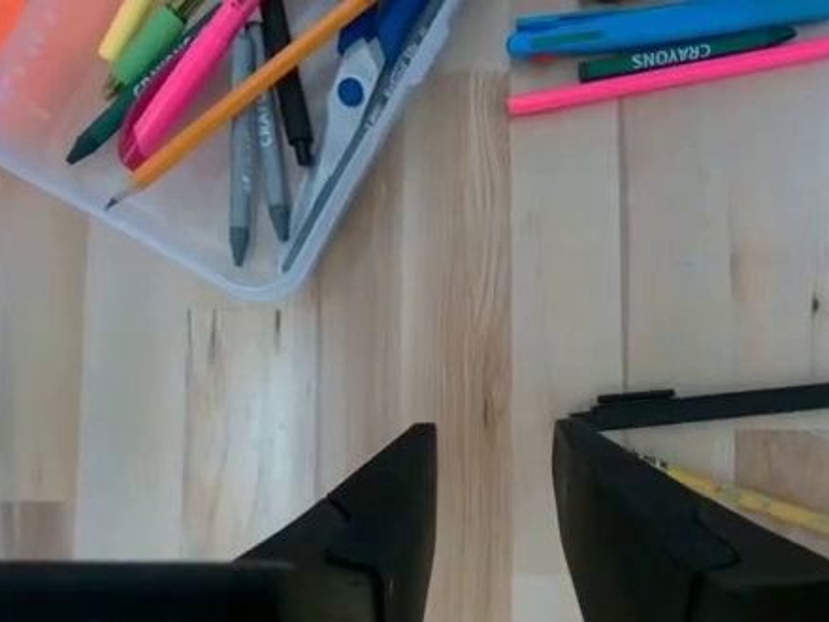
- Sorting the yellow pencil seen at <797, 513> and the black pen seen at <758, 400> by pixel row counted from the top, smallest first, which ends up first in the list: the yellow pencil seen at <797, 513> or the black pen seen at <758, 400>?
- The black pen
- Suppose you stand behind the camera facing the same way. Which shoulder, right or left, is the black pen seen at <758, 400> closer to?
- Right
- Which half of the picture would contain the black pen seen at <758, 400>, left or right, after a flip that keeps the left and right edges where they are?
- Right
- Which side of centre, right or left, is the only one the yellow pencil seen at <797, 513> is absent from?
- Left
